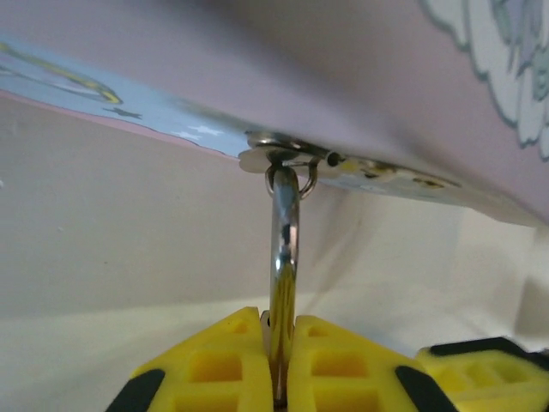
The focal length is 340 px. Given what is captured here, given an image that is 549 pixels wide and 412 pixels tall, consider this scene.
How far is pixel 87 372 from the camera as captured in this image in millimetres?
85

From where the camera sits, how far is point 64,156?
0.242 ft

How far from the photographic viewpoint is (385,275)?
18.4 centimetres

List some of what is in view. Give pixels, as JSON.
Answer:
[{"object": "small metal hasp", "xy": [283, 159]}, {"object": "silver shackle", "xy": [285, 240]}]

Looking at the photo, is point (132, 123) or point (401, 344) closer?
point (132, 123)

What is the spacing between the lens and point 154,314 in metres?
0.095

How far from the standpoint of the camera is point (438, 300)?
0.246 m

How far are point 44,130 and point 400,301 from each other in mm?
195

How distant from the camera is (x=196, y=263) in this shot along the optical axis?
0.101 metres

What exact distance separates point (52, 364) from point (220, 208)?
57 mm

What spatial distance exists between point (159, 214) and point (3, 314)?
0.039 meters

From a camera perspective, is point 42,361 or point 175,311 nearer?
point 42,361

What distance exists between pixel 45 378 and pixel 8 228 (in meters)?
0.037

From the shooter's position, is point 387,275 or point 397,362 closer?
point 397,362

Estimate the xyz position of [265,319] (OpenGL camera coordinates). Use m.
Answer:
(-0.003, -0.030, -0.087)

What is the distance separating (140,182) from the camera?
86 mm

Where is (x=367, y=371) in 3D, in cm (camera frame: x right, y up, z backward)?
(1.8, -3.2, -6.4)

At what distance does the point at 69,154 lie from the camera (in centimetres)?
7.5
